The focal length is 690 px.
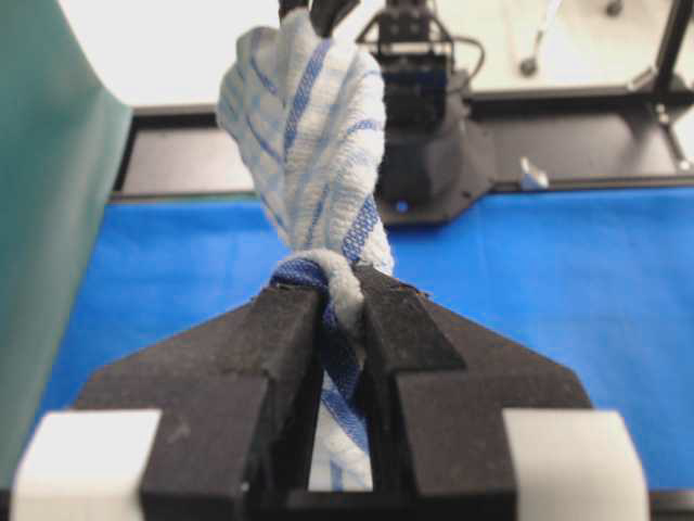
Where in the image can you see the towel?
[316, 130]

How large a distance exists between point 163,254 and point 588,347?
0.643 meters

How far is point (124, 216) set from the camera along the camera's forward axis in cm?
75.3

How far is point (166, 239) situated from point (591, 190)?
0.447 metres

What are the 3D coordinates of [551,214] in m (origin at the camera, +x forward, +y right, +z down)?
(0.704, 0.221, -0.043)

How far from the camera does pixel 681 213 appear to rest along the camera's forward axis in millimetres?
686

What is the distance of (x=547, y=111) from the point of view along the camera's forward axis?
828mm

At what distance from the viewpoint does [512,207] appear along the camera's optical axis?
0.713 m

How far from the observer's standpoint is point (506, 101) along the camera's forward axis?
0.824 metres

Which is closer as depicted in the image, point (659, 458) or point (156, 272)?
point (659, 458)

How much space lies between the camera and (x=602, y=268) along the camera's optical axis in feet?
2.157

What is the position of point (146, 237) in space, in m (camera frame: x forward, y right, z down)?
(0.728, -0.198, -0.021)

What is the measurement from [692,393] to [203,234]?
662 millimetres

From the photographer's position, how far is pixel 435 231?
2.267 feet

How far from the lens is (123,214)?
2.481ft

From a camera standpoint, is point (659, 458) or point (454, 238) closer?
point (659, 458)

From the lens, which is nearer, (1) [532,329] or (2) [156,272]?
(1) [532,329]

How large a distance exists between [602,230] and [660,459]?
641 mm
